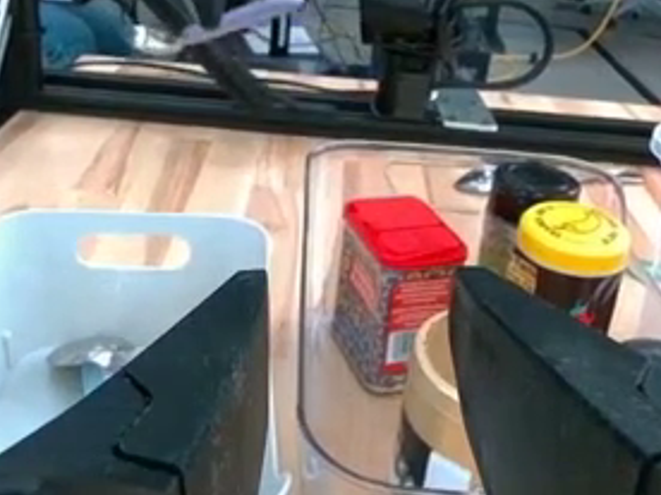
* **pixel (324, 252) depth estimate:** 542 mm
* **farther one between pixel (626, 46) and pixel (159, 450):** pixel (626, 46)
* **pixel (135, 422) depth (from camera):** 67 mm
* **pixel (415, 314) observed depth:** 390 mm
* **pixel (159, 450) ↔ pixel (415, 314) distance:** 333 mm
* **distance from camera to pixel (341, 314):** 433 mm
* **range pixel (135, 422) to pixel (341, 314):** 368 mm
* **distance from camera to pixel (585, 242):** 350 mm
